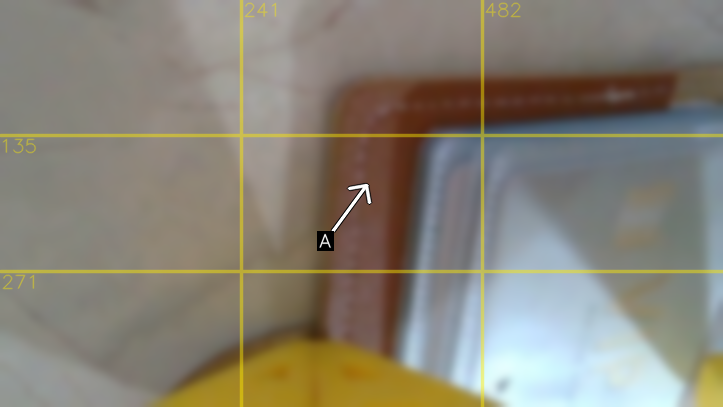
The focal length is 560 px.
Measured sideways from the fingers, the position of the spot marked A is 0.7 cm right.
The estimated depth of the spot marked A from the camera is 8.0 cm.
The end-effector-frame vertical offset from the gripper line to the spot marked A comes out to 3.4 cm up.
